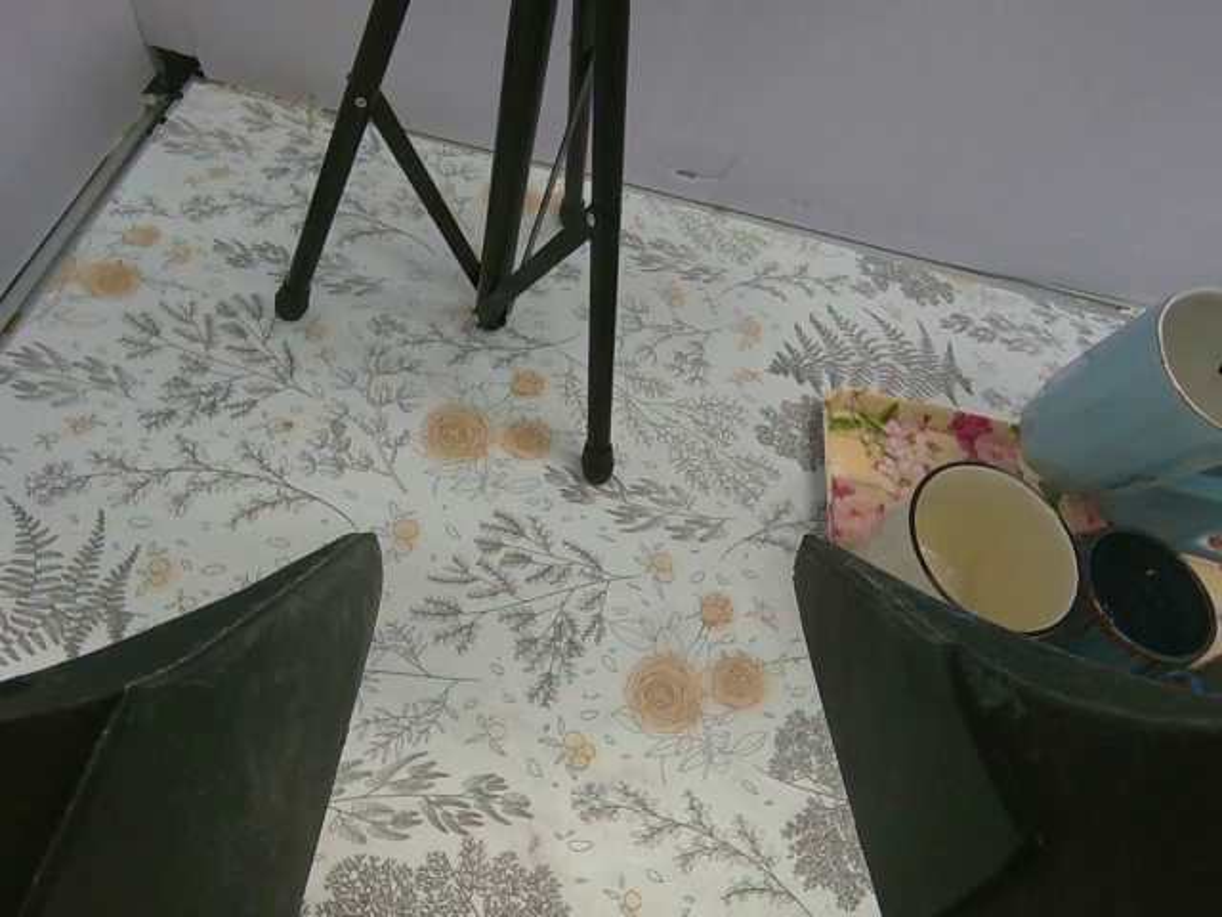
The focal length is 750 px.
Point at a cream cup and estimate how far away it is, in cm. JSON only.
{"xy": [974, 535], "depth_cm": 39.8}
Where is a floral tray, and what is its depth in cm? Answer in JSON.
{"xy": [884, 440], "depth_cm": 48.6}
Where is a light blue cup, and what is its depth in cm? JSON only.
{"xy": [1121, 428], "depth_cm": 38.5}
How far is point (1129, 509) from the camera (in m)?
0.470
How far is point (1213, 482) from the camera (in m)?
0.421
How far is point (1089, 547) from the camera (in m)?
0.391
